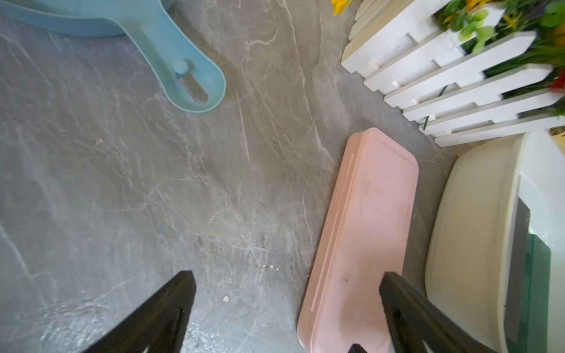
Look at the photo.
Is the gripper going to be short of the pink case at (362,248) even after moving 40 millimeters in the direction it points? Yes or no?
Yes.
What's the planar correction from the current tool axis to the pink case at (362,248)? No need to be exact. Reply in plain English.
It's 71 millimeters to the right and 52 millimeters down in the gripper's frame.
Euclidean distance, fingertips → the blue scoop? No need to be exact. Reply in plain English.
roughly 186 millimeters
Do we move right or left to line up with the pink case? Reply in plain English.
Going by the photo, right.
